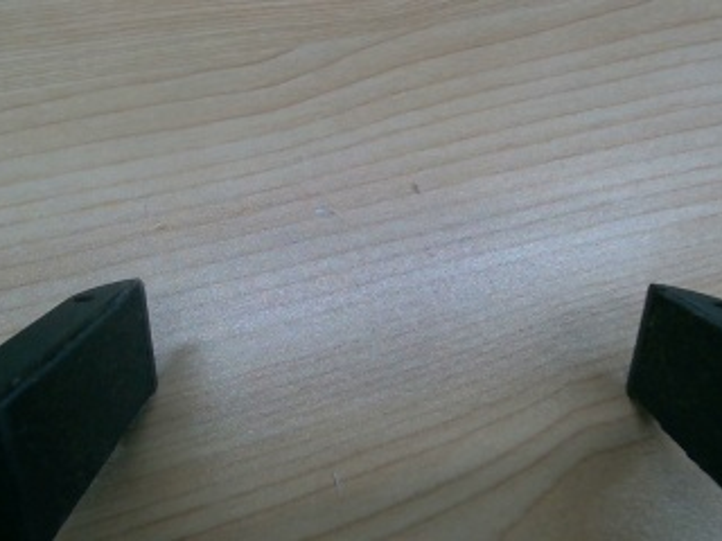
Query: Depth estimate for pixel (483, 278), please. I need it in mm. Roughly is fine.
Result: 114 millimeters
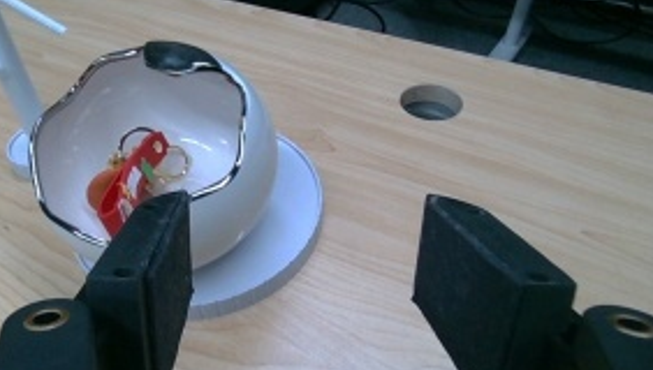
Query: Depth estimate for pixel (401, 237), please. I need it in mm. Roughly is fine.
Result: 328 millimeters
